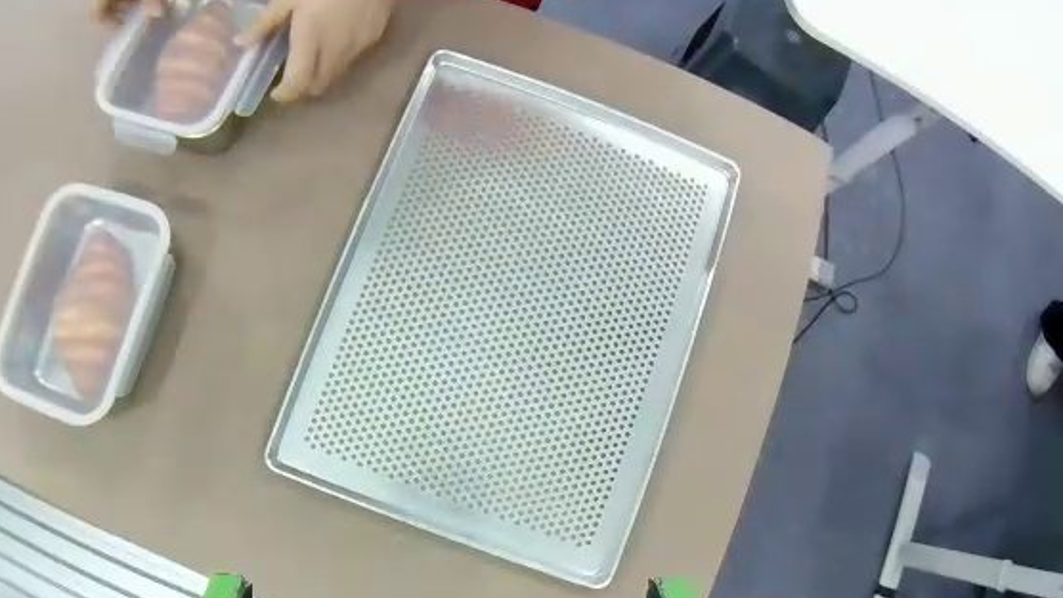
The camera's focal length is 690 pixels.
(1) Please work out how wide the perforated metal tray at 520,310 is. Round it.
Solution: 31 centimeters.
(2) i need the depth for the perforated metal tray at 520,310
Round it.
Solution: 58 centimeters.
